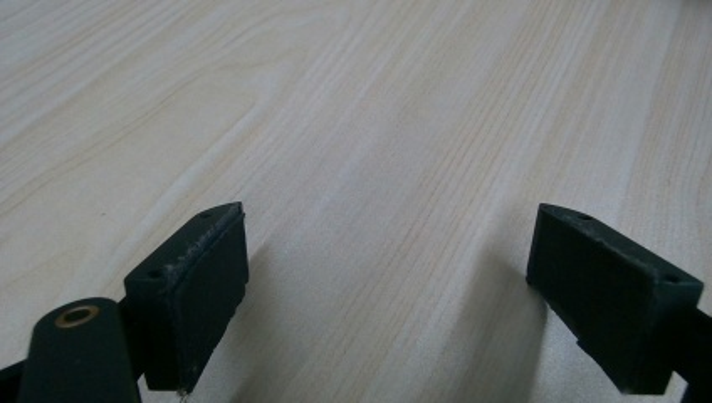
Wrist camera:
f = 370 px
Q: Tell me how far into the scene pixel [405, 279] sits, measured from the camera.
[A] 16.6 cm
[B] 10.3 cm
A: B
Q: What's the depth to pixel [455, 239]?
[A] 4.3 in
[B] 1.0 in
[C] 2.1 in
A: A
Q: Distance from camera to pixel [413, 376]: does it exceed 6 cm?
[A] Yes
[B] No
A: A
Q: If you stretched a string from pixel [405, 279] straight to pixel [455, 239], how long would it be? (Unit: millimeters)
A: 20 mm
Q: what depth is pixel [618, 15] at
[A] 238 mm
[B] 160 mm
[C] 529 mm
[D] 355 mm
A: B
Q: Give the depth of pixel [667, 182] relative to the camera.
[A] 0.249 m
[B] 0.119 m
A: B
